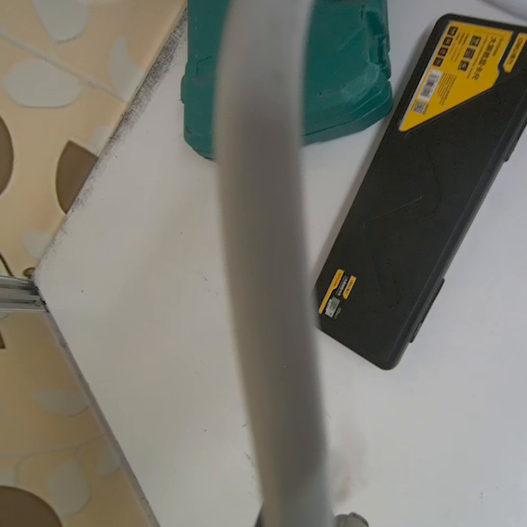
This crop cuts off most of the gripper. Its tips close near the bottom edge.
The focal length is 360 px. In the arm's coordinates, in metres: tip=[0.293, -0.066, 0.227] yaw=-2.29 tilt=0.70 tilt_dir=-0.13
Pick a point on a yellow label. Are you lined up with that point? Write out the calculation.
Yellow label: at (454, 72)
Where the gripper would land if lowered straight down: (410, 398)
Offset right in the image ≈ 0.042 m
Offset up in the image ≈ 0.225 m
Image right, in the arm's axes = (cos(yaw), sin(yaw)) = (cos(-2.29), sin(-2.29)) = (-0.659, -0.752)
Image up, in the arm's axes = (-sin(yaw), cos(yaw)) = (0.752, -0.659)
Move = offset right · image right + offset up · image up = 0.042 · (-0.659, -0.752) + 0.225 · (0.752, -0.659) = (0.142, -0.180) m
Goal = tip + move = (0.293, -0.066) + (0.142, -0.180) = (0.435, -0.246) m
Distance to move = √(0.142² + (-0.180)²) = 0.229 m
Lined up (within 0.02 m)? 0.229 ≥ 0.02, so no
